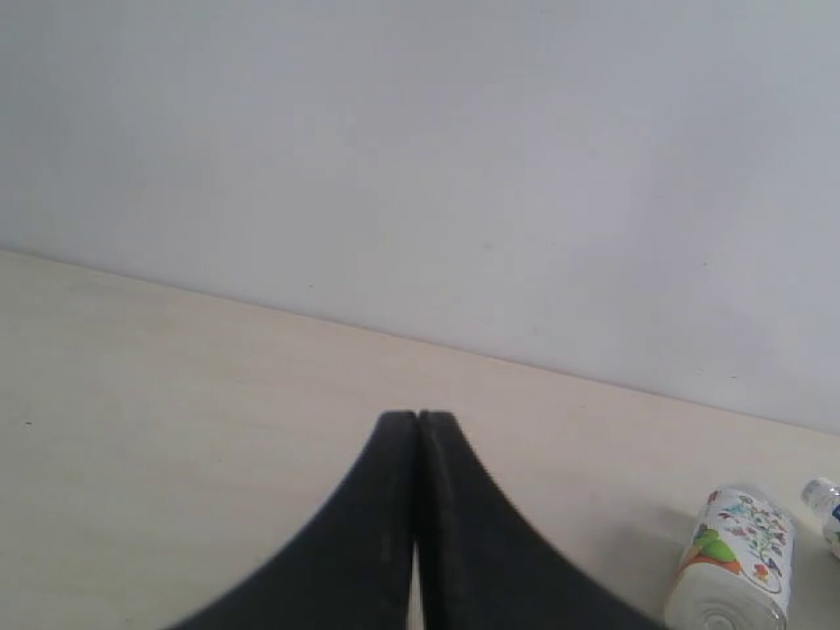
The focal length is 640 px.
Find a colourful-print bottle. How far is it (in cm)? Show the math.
Position in the image: (735, 571)
Opposite edges: (684, 555), (793, 566)
Span in pixels = sqrt((793 - 684)^2 + (566 - 555)^2) = 110 px
Physical span: about 7.1 cm
Depth = focal length * physical span / span in pixels = 640 * 7.1 / 110 = 41.3 cm
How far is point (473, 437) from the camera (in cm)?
55.7
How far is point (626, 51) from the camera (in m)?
0.582
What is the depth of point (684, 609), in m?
0.395
